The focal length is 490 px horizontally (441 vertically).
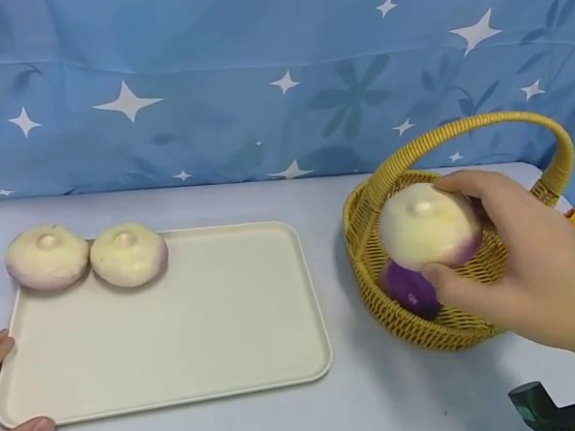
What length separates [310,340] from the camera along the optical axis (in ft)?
1.641

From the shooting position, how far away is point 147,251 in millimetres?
518

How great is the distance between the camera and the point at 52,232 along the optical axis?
0.508m

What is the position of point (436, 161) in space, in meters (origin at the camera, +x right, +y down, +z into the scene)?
(0.225, -0.092, 0.722)

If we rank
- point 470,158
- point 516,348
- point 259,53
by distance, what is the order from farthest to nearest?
point 470,158
point 516,348
point 259,53

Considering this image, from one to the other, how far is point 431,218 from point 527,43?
0.352m

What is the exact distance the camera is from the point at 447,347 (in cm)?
50.6

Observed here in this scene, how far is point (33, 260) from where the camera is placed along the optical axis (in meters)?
0.486

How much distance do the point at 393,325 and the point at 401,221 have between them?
181 millimetres

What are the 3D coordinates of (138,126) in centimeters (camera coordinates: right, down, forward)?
(-15.8, -10.5, 51.9)

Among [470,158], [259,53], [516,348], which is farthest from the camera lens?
[470,158]

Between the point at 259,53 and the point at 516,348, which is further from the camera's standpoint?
the point at 516,348

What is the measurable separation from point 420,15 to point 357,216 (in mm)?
238

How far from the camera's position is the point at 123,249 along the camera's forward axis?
1.671ft

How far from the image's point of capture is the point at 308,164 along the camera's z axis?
64.6 centimetres

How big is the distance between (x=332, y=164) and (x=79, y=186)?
0.326 m

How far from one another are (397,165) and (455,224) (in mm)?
83

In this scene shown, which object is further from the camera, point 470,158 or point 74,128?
point 470,158

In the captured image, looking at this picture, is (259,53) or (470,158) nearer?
(259,53)

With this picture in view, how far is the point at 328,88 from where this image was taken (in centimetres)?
53.4

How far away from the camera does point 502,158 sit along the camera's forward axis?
2.364 feet

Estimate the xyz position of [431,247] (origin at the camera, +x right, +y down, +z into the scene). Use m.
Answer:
(0.103, 0.025, 0.347)

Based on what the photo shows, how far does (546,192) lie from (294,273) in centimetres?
28.3
